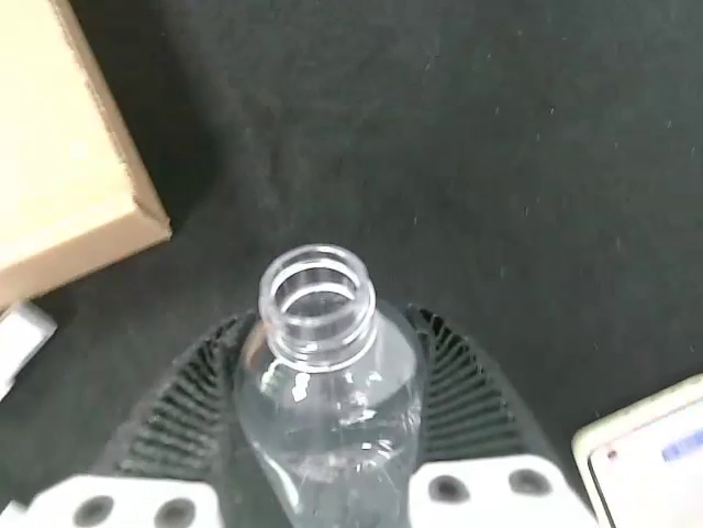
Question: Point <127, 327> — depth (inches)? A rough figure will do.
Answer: 8 inches

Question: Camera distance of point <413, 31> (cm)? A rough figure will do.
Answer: 22 centimetres

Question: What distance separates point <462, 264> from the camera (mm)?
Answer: 214 millimetres

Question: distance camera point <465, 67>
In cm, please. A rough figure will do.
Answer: 22 centimetres

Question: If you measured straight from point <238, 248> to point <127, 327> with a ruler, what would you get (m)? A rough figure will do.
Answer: 0.05 metres

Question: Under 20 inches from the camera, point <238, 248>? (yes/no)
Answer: yes

